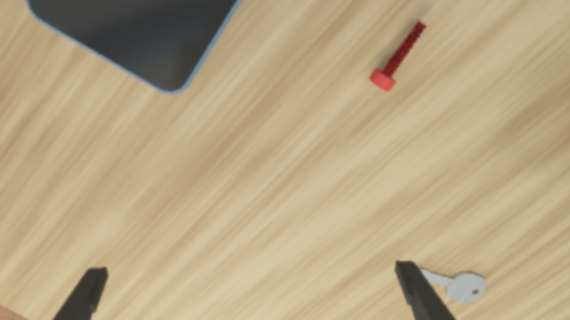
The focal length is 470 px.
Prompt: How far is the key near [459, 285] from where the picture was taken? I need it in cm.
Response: 28.0

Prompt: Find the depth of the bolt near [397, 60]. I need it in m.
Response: 0.209

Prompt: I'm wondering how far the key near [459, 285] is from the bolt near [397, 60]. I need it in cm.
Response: 14.6

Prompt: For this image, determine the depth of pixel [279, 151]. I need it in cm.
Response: 23.6

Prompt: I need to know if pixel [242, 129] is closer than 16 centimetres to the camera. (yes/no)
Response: no

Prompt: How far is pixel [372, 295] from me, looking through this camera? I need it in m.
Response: 0.285

